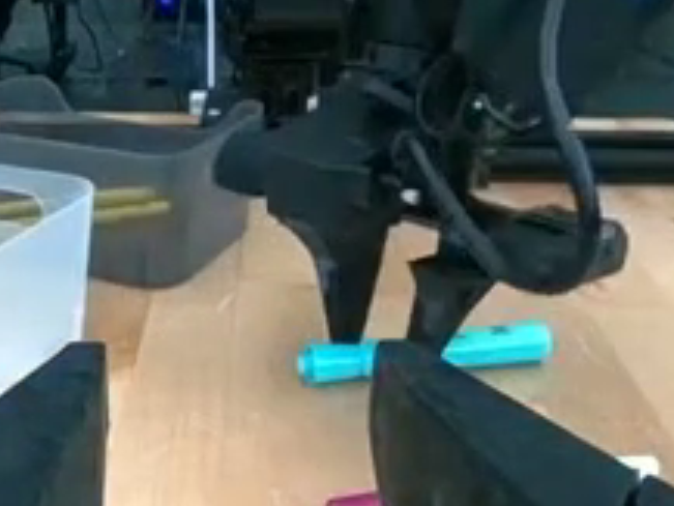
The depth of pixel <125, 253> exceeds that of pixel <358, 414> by 0.111 m.
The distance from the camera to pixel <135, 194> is 0.563 m.
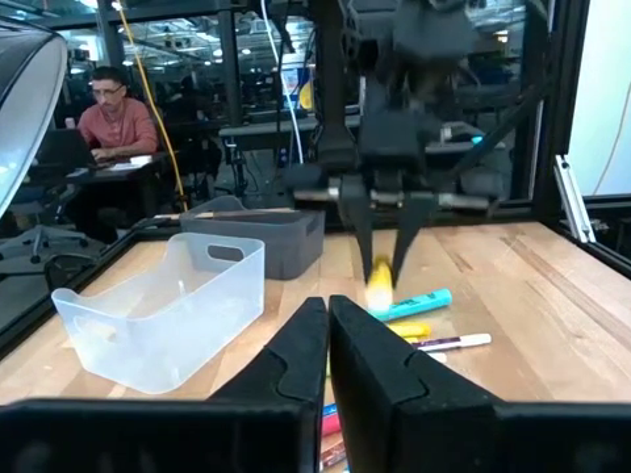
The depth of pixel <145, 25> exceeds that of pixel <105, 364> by 2.993 m.
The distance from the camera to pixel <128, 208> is 2.539 m.
